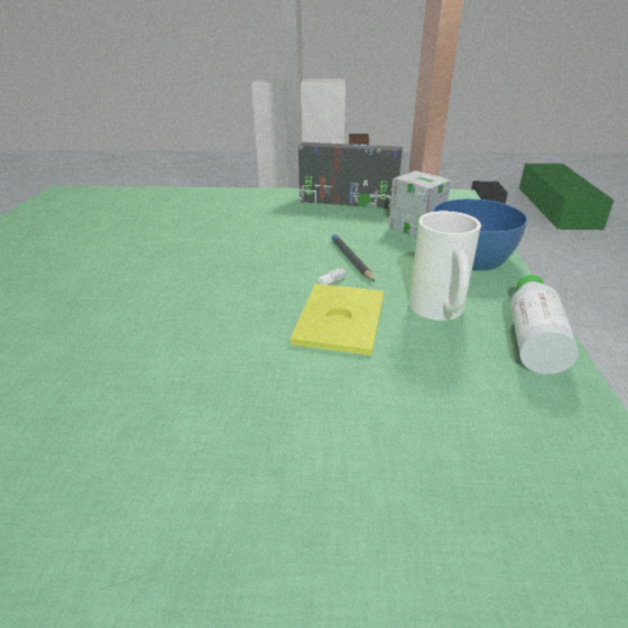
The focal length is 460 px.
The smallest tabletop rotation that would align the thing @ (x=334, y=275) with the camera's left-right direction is 40 degrees.
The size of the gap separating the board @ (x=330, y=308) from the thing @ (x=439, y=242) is 3.2 cm.
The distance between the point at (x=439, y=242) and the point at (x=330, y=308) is 14.4 cm.
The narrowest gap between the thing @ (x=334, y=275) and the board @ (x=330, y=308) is 0.5 cm.
